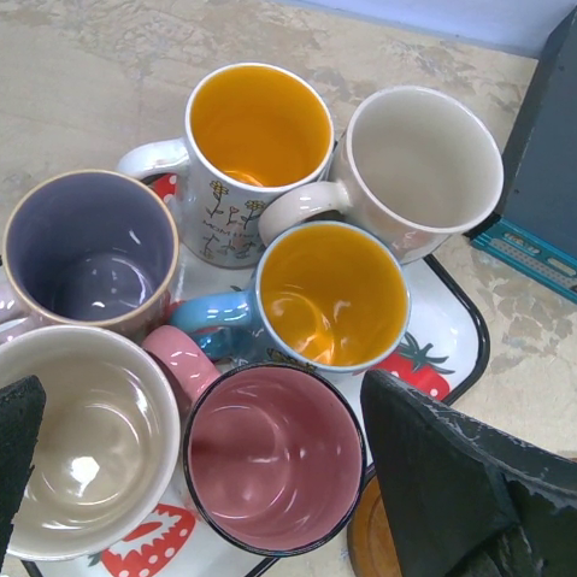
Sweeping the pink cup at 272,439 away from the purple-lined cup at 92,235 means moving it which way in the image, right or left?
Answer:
right
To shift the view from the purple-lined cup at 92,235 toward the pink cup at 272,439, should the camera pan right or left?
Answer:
right
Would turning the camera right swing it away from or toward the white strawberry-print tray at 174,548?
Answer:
away from
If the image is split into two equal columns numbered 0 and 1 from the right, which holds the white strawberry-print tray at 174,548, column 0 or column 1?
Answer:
column 1
